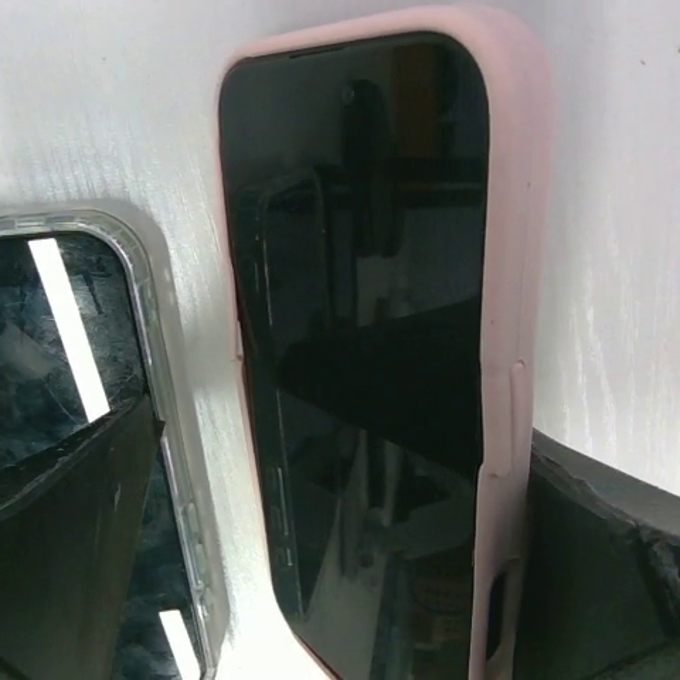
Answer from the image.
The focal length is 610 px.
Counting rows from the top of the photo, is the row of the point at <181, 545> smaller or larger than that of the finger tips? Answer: larger
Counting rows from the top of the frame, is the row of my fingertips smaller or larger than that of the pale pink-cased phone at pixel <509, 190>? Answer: larger
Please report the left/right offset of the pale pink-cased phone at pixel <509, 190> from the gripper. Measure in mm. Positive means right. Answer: 30
